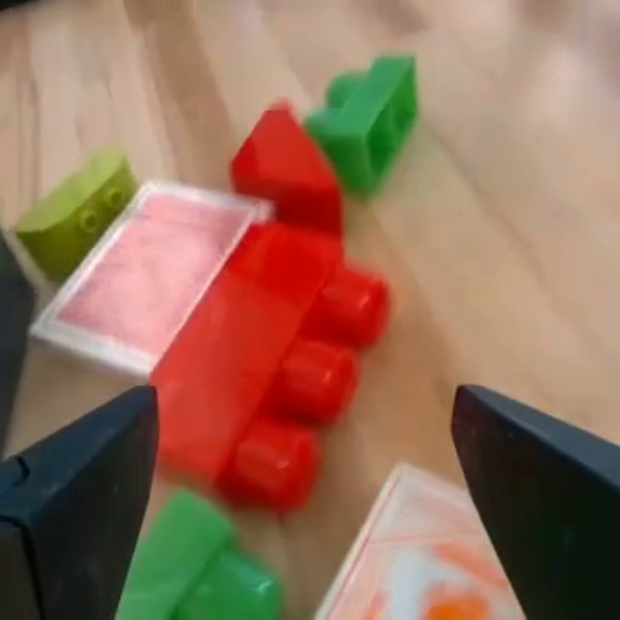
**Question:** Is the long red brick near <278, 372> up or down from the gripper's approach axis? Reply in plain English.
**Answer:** To aim directly at the long red brick near <278, 372>, the end effector must shift, in its own frame, down.

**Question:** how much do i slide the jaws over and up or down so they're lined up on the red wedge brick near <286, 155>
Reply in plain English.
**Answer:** To aim the arm at the red wedge brick near <286, 155>, jog it 0.1 centimeters to the left and 3.8 centimeters up.

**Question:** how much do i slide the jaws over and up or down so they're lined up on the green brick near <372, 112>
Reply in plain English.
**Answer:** To aim the arm at the green brick near <372, 112>, jog it 3.7 centimeters to the right and 5.6 centimeters up.

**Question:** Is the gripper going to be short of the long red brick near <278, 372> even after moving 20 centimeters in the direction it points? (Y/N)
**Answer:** N.

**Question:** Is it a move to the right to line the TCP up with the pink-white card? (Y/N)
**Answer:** N.

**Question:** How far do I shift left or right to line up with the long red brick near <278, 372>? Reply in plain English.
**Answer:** The TCP must translate sideways to align with the long red brick near <278, 372>, by 0.6 centimeters to the left.

